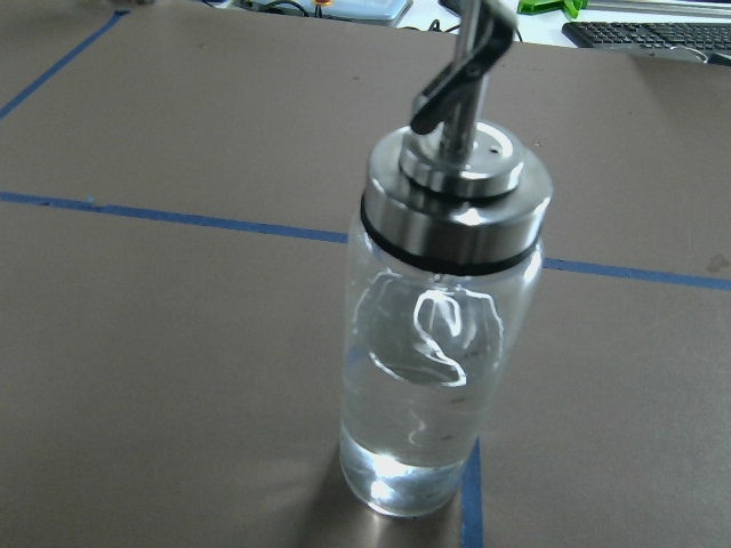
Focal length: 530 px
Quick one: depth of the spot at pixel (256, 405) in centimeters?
The distance between the lens and the spot at pixel (256, 405) is 27.3 cm.
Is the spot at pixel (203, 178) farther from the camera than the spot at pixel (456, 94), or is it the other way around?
As for the spot at pixel (203, 178) and the spot at pixel (456, 94), the farther away is the spot at pixel (203, 178).
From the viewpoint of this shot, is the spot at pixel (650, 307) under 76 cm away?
Yes
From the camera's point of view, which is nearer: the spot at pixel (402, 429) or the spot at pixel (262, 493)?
From the camera's viewpoint, the closer of the spot at pixel (402, 429) and the spot at pixel (262, 493) is the spot at pixel (402, 429).
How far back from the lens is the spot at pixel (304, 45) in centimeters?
The distance from the camera to the spot at pixel (304, 45) is 59.8 cm.
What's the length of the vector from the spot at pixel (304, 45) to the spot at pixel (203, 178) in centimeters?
Between the spot at pixel (304, 45) and the spot at pixel (203, 178), the distance is 27.1 cm.
